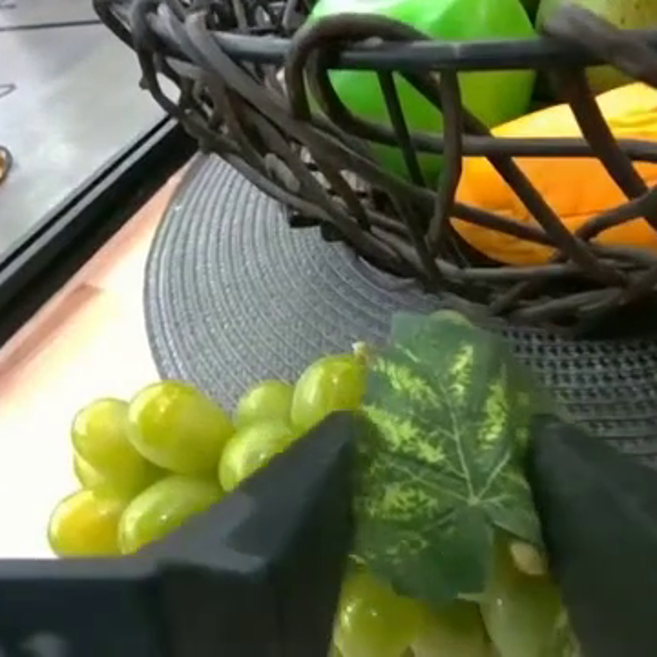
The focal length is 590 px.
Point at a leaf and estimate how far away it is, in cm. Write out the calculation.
Location: (451, 404)
Opposite edges: (445, 600), (457, 317)
Span in pixels = sqrt((457 - 445)^2 + (600 - 317)^2) = 283 px
Real span ≈ 4.8 cm
Depth = focal length * real span / span in pixels = 590 * 4.8 / 283 = 10.0 cm
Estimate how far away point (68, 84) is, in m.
2.760
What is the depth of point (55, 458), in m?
0.189
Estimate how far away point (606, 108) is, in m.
0.144
